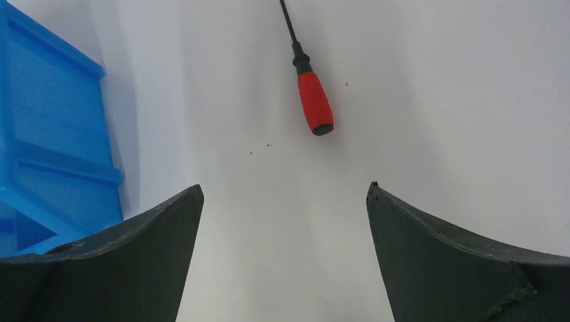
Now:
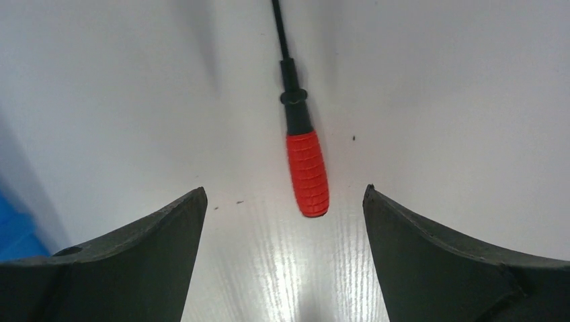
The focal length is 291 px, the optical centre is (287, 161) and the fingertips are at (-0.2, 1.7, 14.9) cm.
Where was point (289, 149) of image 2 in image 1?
[299, 86]
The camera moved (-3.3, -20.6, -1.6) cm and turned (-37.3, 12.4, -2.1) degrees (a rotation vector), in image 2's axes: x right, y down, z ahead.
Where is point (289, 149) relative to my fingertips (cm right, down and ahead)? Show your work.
Same point in image 1: (299, 86)
Lens distortion: small
Without the rotation = (299, 86) rotated by (37.3, -12.4, 2.1) degrees = (231, -215)
Parallax in y = -215 - 149 = -364 px
Pixels from centre = -215 - 161 = -376 px
Depth = (focal length · move down - pixels from centre · move ahead) / parallax = (291 · (-20.6) - (-376) · (-1.6)) / (-364) = (-5994.6 - 601.6) / (-364) = -6596.2 / (-364) = 18.1 cm
Right of the camera = (x - centre x) · depth / focal length = (289 - 287) · 18.1 / 291 = 0.1 cm
Down from the camera = (y - centre y) · depth / focal length = (149 - 161) · 18.1 / 291 = -0.7 cm
From the fingertips = (right, down, depth) - fingertips = (0.1, -0.7, 18.1) - (-0.2, 1.7, 14.9) = (0.3, -2.4, 3.2) cm
Between the fingers? no
